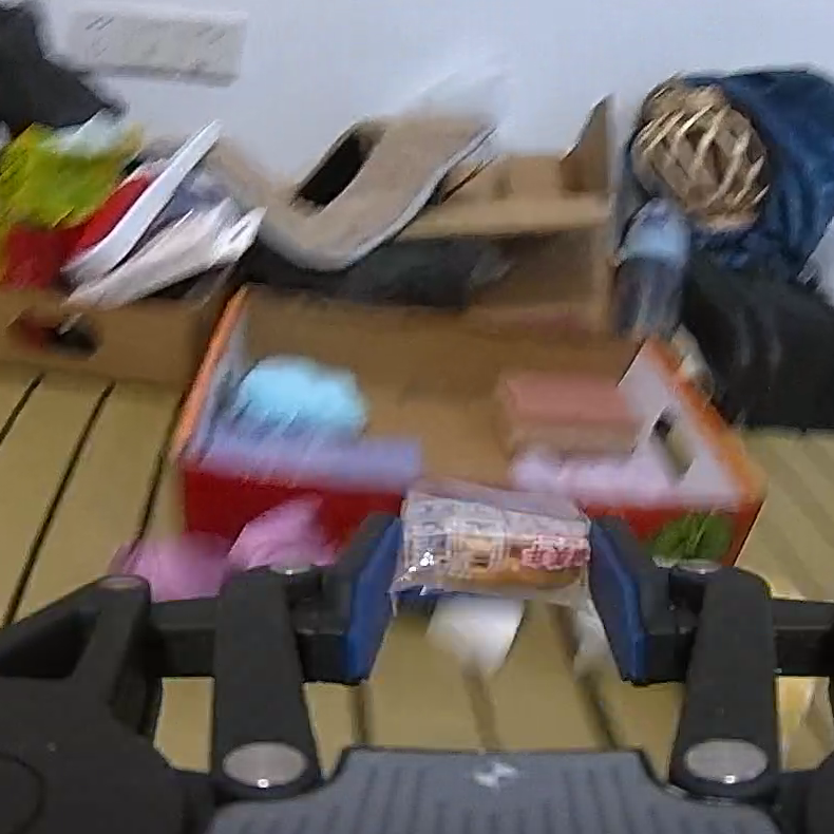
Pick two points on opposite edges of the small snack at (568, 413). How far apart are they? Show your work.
Actual size ≈ 10.3 cm
Edge pixels: (500, 412), (633, 414)
Size in pixels = √((633 − 500)² + (414 − 412)²) = 133 px
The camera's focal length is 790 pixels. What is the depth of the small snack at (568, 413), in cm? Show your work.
Distance = focal length × actual size / size in pixels = 790 × 10.3 / 133 = 61.2 cm
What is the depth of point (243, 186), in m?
0.68
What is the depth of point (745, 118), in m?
1.01
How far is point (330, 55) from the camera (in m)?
1.04
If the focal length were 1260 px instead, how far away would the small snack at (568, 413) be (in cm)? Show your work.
Distance = focal length × actual size / size in pixels = 1260 × 10.3 / 133 = 97.6 cm
